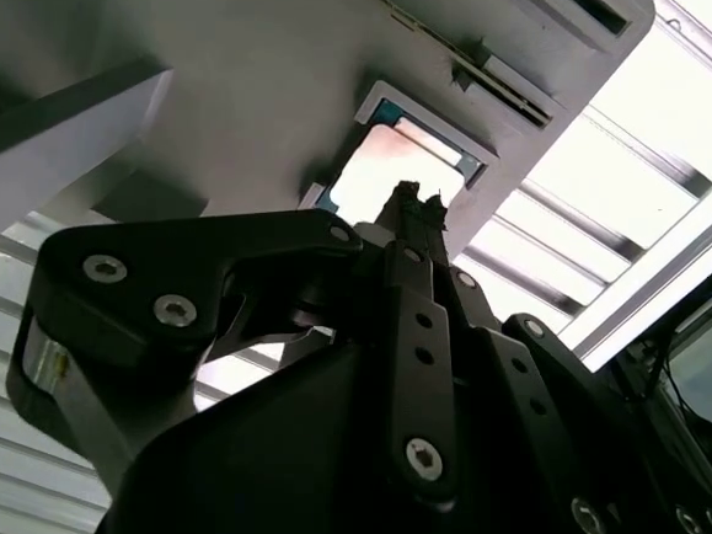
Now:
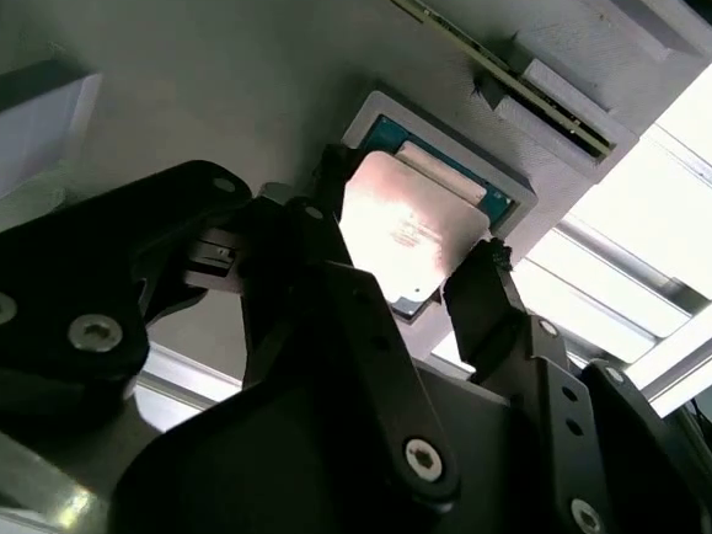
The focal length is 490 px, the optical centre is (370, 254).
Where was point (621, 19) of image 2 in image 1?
[557, 28]
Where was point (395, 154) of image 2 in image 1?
[393, 127]
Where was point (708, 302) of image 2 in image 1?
[644, 251]
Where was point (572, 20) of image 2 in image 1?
[522, 29]
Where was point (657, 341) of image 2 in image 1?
[606, 286]
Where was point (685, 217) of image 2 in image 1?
[619, 180]
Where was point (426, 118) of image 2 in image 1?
[417, 102]
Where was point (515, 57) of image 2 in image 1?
[480, 55]
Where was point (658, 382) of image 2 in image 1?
[607, 323]
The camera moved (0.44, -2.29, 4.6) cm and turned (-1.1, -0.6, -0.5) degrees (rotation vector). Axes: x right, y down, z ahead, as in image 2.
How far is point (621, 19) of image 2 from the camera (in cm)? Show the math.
In image 1: (557, 28)
Lens distortion: small
With the camera's turn undone = (557, 28) rotated by (1.1, 0.6, 0.5) degrees = (567, 17)
Shift in x = 567 - 621 = -54 px
Pixels from centre = 567 - 370 = 197 px
Depth = (focal length * move right - pixels from centre * move ahead) / shift = (490 * 0.44 - 197 * 4.6) / (-54) = (215.6 - 906.2) / (-54) = -690.6 / (-54) = 12.8 cm
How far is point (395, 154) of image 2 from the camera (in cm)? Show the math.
In image 1: (393, 127)
Lens distortion: small
With the camera's turn undone = (393, 127) rotated by (1.1, 0.6, 0.5) degrees = (399, 117)
Shift in y = 117 - 154 = -37 px
Pixels from centre = 117 - 254 = -137 px
Depth = (focal length * move down - pixels from centre * move ahead) / shift = (490 * (-2.29) - (-137) * 4.6) / (-37) = (-1122.1 - (-630.2)) / (-37) = -491.9 / (-37) = 13.3 cm
